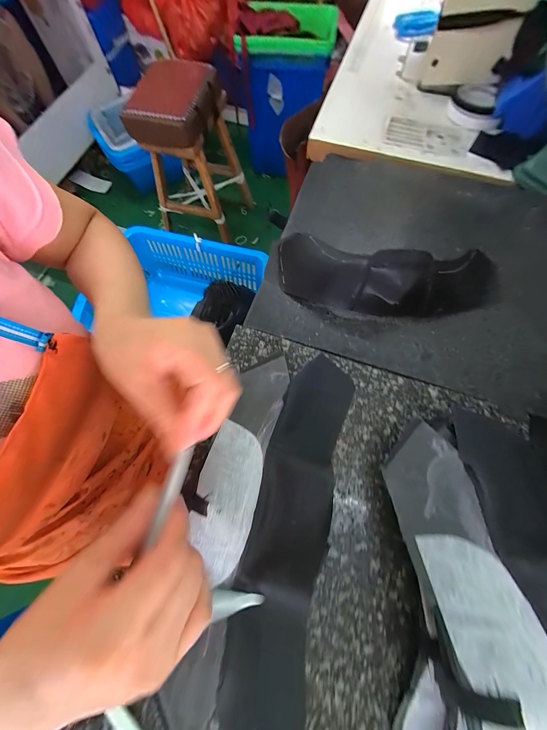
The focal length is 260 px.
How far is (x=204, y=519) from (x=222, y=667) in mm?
110

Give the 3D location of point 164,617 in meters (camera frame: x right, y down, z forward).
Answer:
(-0.058, 0.134, 0.135)

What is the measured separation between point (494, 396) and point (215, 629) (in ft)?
1.177

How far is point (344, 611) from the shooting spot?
0.225 meters

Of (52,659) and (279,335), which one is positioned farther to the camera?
(279,335)

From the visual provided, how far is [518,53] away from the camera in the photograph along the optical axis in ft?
1.286

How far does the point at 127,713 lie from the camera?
205mm

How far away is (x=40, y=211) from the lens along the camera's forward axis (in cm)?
20.5

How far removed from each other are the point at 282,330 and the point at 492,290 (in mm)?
274

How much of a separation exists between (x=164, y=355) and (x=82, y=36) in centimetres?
203.8

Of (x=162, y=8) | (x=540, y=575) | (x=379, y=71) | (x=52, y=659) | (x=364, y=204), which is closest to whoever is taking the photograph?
(x=52, y=659)

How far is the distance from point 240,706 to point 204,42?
2230mm

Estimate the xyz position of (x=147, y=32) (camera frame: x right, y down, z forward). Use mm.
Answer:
(-649, -1711, 1317)

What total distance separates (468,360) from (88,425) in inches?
16.50

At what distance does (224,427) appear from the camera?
0.275 metres

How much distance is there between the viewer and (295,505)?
0.240 meters

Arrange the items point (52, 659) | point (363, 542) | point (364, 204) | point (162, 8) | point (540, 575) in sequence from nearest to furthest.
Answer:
point (52, 659), point (540, 575), point (363, 542), point (364, 204), point (162, 8)

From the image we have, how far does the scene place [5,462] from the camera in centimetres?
16.7

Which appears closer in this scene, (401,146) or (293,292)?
(293,292)

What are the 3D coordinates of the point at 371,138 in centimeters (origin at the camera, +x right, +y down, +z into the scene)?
(17.6, -40.9, 46.1)

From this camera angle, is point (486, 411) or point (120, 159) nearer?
point (486, 411)

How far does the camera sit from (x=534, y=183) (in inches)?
15.52

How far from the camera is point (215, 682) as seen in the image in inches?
7.84
